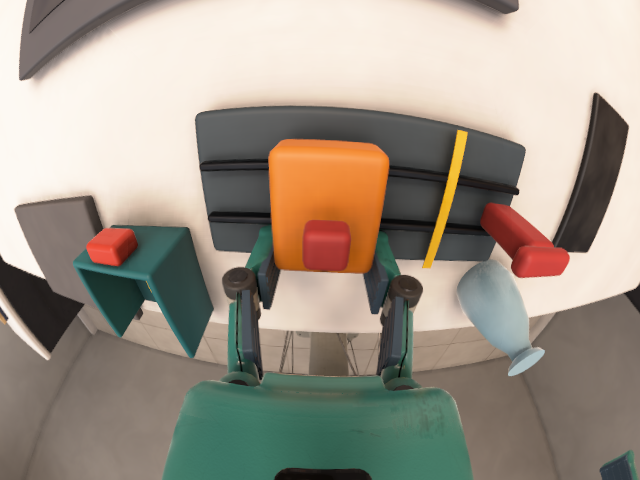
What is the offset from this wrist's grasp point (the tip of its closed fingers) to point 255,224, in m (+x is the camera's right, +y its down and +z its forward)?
(-0.040, -0.019, 0.005)

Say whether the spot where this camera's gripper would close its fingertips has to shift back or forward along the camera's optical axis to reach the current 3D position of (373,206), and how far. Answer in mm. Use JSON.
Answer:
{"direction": "back", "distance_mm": 39}

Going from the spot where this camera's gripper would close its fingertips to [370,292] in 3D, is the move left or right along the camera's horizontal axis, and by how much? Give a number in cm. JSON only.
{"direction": "right", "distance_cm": 2.4}

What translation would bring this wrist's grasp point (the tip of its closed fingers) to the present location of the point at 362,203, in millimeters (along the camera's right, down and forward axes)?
(15, -25, -40)

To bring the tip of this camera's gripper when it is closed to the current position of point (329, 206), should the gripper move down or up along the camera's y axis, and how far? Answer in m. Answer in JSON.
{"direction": "up", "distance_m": 0.023}

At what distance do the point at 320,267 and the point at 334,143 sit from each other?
51 mm

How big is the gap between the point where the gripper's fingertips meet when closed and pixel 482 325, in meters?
0.136

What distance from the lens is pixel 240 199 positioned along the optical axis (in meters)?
0.132

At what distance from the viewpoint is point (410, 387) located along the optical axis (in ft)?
0.195

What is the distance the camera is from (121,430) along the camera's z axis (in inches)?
39.48

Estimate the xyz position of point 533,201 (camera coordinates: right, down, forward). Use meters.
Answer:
(0.173, -0.031, 0.143)

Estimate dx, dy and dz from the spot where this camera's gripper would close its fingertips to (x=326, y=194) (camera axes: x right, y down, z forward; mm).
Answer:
(1, -28, -42)

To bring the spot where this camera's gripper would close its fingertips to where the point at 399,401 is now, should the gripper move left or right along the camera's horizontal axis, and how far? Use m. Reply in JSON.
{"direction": "right", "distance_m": 0.017}

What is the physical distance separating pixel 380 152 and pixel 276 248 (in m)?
0.061

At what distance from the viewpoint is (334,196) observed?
0.095m

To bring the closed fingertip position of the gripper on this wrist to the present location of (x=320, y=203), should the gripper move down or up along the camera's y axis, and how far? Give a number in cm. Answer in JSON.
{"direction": "up", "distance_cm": 2.5}

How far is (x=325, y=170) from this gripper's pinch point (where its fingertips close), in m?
0.059

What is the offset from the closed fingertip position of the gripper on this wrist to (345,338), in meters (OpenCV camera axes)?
(0.104, 0.399, 0.820)

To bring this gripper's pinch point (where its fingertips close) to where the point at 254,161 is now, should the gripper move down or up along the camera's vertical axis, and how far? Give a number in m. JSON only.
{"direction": "up", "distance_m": 0.049}

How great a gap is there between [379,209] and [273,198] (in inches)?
1.71
